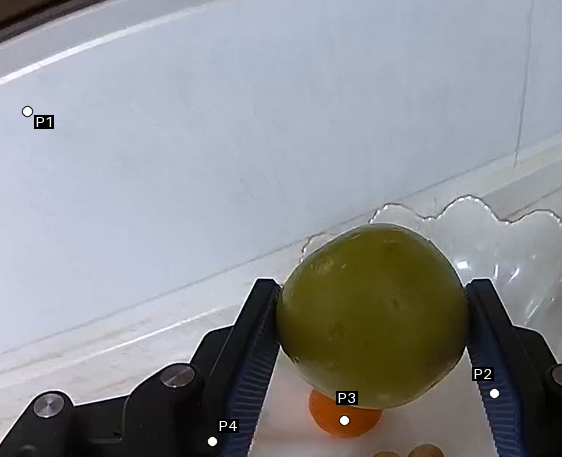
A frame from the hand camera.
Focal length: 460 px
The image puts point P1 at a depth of 22 cm.
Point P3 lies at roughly 26 cm from the camera.
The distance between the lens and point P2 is 8 cm.
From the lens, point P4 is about 7 cm away.
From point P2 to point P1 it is 25 cm.
